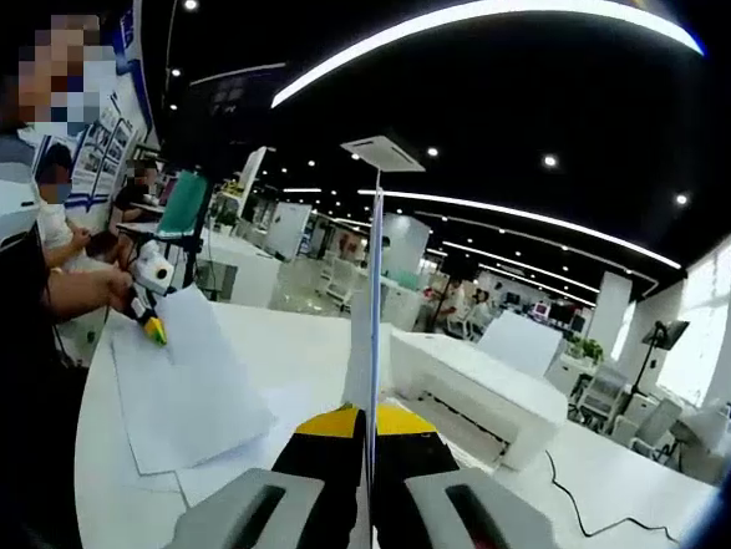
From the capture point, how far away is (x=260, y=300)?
223.4 cm

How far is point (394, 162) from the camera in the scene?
3537 millimetres

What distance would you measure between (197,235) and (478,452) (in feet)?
3.855

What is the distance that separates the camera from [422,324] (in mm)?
4328

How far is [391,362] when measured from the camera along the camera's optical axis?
58.1 cm

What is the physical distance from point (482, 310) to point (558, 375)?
7.166 ft

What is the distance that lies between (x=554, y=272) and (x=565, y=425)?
550.4 centimetres

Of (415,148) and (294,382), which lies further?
(415,148)

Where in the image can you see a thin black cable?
(588, 534)

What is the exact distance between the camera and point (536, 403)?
0.358 metres

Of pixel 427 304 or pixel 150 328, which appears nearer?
pixel 150 328

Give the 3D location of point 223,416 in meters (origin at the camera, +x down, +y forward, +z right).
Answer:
(0.203, 0.299, -0.207)

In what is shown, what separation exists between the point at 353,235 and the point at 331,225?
57.0cm

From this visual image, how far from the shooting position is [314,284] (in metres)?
5.265

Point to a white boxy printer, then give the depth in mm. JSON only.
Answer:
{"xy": [472, 396], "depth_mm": 409}

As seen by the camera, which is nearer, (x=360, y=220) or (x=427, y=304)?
(x=427, y=304)

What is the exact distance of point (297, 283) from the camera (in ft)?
17.026

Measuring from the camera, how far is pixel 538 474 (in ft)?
1.080

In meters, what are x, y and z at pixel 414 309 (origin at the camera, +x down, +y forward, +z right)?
(0.536, 3.985, 0.750)
